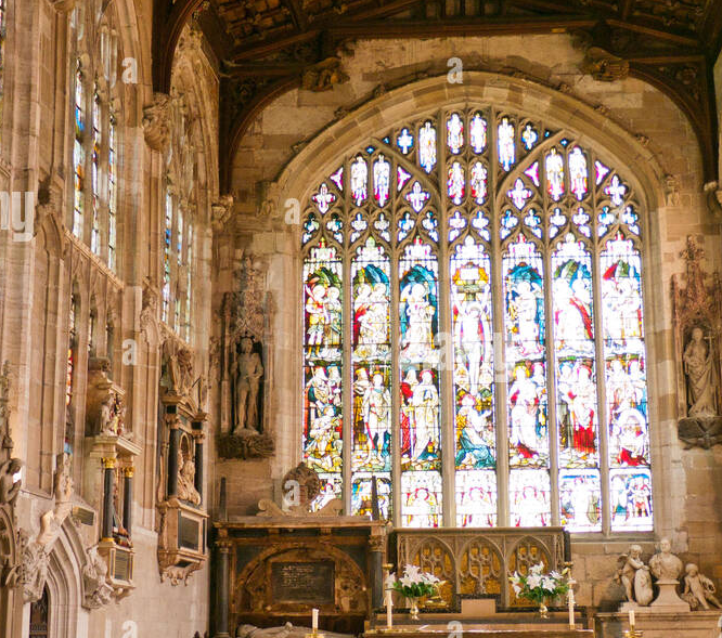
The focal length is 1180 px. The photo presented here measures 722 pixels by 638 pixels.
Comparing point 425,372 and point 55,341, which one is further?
point 425,372

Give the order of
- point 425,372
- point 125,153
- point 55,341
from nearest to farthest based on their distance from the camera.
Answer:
point 55,341 < point 125,153 < point 425,372

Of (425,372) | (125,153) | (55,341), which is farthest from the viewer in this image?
(425,372)

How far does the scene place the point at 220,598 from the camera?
60.0 feet

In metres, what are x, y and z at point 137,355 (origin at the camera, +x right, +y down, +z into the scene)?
(-2.94, 0.50, 15.83)

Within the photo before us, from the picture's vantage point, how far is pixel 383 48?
21.9m

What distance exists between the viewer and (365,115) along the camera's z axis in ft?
70.8

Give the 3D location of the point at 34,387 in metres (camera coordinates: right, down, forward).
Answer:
(-3.34, 0.71, 12.35)

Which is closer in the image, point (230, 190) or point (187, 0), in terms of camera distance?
point (187, 0)

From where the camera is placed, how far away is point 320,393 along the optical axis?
68.2ft

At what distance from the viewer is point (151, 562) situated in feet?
51.7

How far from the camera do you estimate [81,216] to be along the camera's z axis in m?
14.5

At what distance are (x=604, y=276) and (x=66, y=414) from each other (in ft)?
35.8

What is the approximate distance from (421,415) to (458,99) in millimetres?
5894

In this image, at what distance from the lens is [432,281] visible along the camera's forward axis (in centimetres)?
2124

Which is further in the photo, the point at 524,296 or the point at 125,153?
the point at 524,296

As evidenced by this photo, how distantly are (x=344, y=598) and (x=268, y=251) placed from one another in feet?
20.7

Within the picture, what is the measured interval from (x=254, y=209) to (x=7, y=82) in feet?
28.6

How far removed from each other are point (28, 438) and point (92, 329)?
8.99 feet

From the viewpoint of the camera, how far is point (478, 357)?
67.8ft

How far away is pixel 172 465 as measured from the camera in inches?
654

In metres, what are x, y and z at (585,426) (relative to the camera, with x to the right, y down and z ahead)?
(3.92, 1.87, 20.17)

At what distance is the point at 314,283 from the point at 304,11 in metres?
4.66
